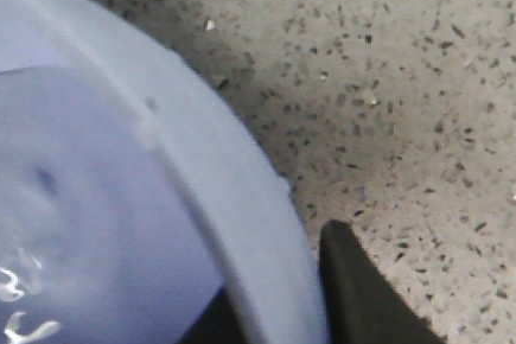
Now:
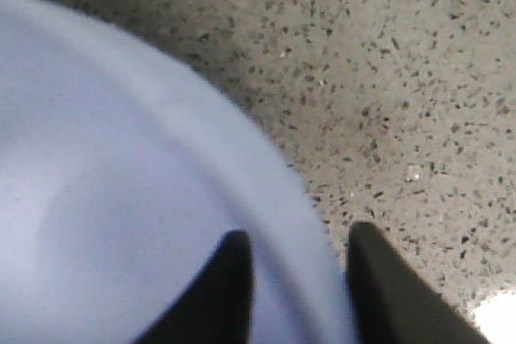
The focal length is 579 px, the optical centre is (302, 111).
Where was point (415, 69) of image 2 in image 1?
[493, 57]
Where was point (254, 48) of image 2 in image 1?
[283, 82]
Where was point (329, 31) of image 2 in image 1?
[368, 38]
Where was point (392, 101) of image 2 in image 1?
[470, 106]
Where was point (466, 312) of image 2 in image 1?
out of view
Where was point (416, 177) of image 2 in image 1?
out of view
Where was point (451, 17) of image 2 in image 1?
out of view
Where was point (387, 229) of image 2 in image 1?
[501, 266]
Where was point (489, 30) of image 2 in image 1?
out of view
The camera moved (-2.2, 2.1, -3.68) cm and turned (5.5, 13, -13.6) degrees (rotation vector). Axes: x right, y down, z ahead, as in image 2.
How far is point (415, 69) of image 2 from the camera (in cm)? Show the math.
Match in image 1: (493, 57)
Lens distortion: small
Without the rotation = (493, 57) rotated by (-5.5, -13, 13.6) degrees = (357, 143)
Disparity in y = 143 - 69 = 74 px
Pixels from centre = 143 - 111 = 32 px
Depth = (focal length × move down - pixels from centre × move ahead) / disparity = (579 × 2.1 - 32 × (-3.68)) / 74 = (1215.9 - (-117.76)) / 74 = 1333.66 / 74 = 18.0 cm
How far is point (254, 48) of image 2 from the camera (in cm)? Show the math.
Match in image 1: (283, 82)
Lens distortion: small
Without the rotation = (283, 82) rotated by (-5.5, -13, 13.6) degrees = (150, 118)
Disparity in x = 150 - 254 = -104 px
Pixels from centre = 150 - 302 = -152 px
Depth = (focal length × move right - pixels from centre × move ahead) / disparity = (579 × (-2.2) - (-152) × (-3.68)) / (-104) = (-1273.8 - 559.36) / (-104) = -1833.16 / (-104) = 17.6 cm
